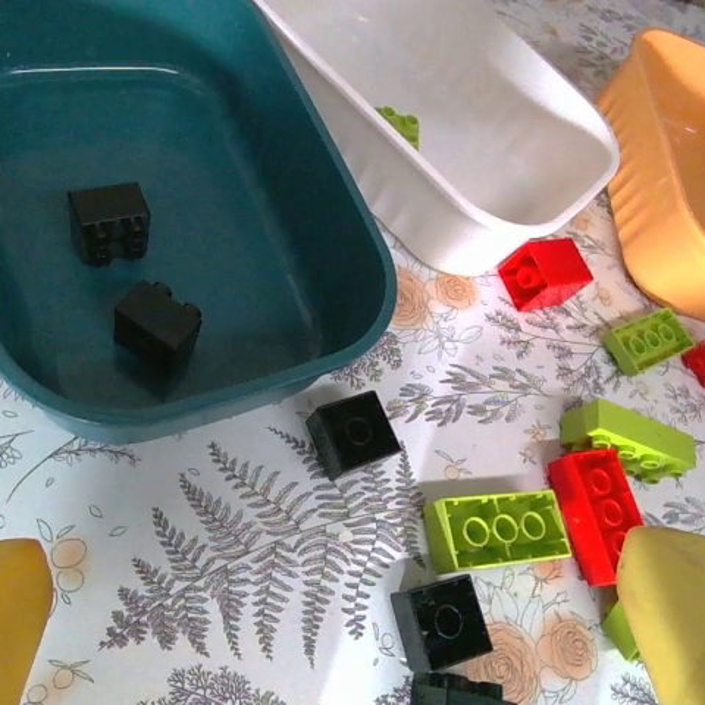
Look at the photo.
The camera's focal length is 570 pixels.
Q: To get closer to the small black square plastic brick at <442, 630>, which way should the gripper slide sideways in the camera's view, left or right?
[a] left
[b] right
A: b
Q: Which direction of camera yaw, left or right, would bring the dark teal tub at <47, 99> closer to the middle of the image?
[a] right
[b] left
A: b
